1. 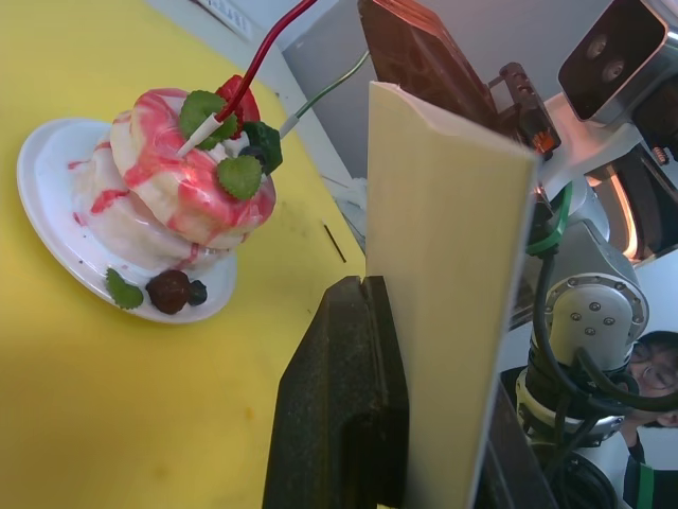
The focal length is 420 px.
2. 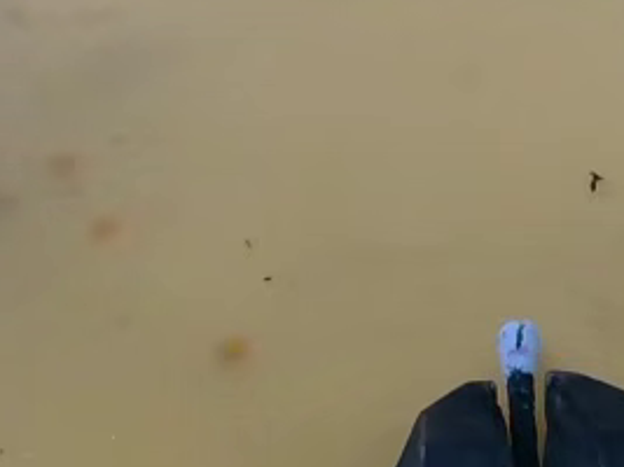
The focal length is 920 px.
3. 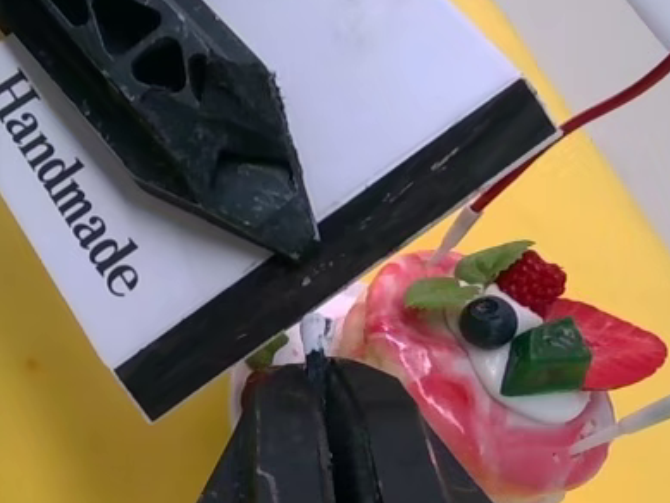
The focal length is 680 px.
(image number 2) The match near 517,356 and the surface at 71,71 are 4.2 inches apart.
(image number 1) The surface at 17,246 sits 6.4 inches from the camera.
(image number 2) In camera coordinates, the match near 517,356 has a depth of 4.3 inches.
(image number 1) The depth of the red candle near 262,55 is 6.1 inches.
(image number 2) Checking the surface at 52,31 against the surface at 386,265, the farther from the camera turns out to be the surface at 52,31.
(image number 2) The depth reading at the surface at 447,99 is 6.0 inches.
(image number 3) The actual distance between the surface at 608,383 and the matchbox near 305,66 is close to 5.0 inches.
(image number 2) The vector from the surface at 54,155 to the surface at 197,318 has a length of 1.9 inches.
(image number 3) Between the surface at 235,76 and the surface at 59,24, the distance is 1.2 inches.
